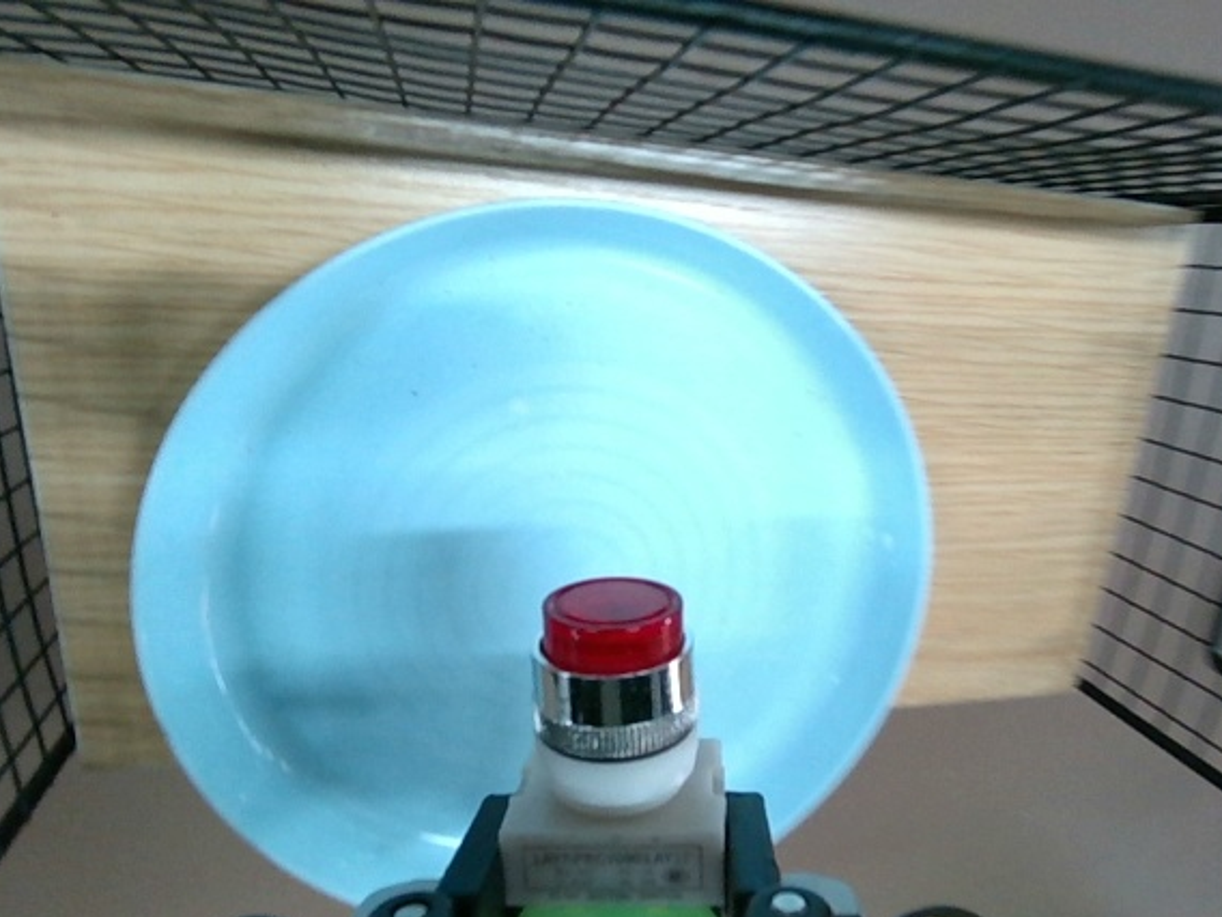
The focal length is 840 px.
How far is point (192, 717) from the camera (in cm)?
18.6
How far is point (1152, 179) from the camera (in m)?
0.207
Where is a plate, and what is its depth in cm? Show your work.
Pixel: (306, 541)
Edge pixels: (132, 600), (923, 476)
Span in pixels = sqrt((923 - 132)**2 + (600 - 476)**2) = 801 px
Physical span ~ 19.0 cm
Depth = focal length * physical span / span in pixels = 840 * 19.0 / 801 = 19.9 cm
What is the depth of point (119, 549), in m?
0.190
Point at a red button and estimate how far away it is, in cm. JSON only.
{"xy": [616, 713], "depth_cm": 13.2}
